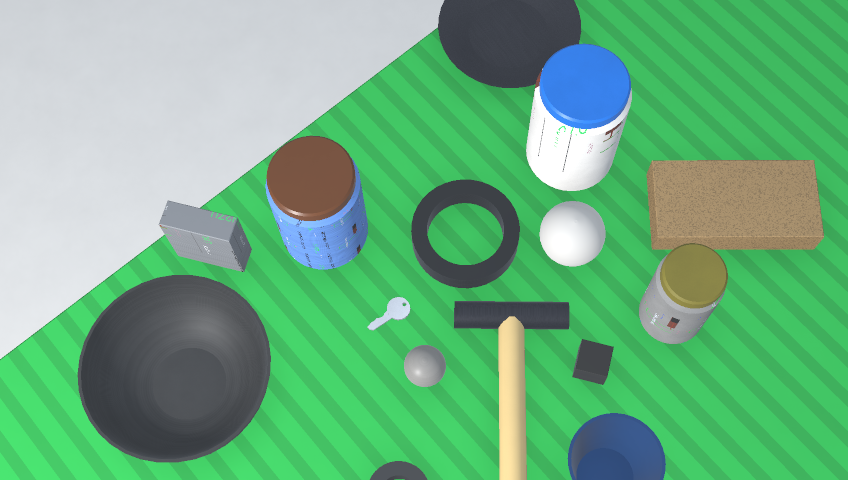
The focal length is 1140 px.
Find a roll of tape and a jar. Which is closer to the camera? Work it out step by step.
Roll of tape: pixel (471, 196), depth ≈ 114.3 cm
Jar: pixel (578, 116), depth ≈ 102.6 cm
Comparison: 102.6 < 114.3
Closer to the camera: jar
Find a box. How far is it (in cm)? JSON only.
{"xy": [206, 236], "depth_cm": 106.2}
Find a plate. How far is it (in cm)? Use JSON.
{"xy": [506, 37], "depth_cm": 122.5}
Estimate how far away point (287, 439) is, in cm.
107.6
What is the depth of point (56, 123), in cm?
194.6
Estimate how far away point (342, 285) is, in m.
1.131
